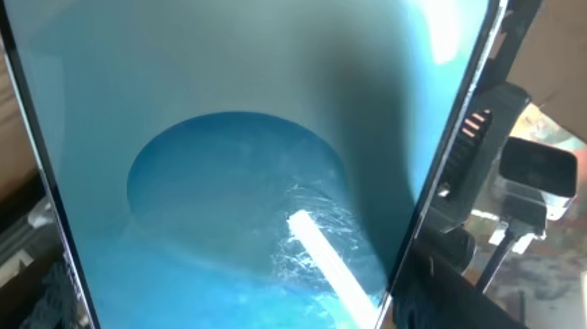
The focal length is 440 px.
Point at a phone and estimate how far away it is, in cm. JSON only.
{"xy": [244, 62], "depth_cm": 6.6}
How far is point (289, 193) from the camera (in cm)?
7.8
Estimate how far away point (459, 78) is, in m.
0.07
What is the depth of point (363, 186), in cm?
7.7
